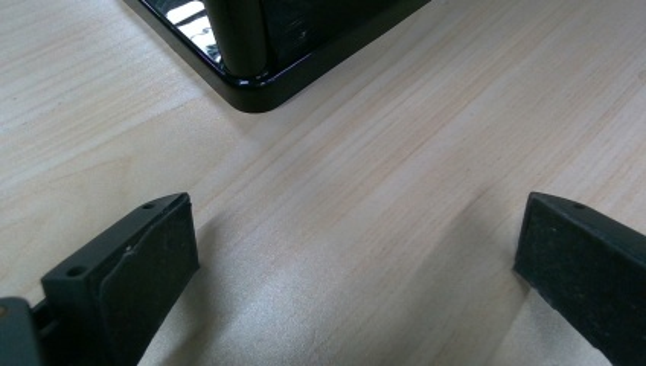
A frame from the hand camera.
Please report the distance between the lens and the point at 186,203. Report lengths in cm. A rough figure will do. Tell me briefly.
8 centimeters, roughly.
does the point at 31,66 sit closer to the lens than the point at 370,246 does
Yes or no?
No.
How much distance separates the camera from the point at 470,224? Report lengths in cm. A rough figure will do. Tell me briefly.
Roughly 10 centimeters.
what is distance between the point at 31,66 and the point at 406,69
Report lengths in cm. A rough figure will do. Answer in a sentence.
It's about 15 centimeters.
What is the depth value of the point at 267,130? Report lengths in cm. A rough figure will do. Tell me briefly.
Looks like 12 centimeters.
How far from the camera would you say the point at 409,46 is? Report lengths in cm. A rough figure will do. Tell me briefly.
Around 14 centimeters.
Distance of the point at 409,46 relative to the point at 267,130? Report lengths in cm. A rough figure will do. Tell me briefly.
Just about 7 centimeters.
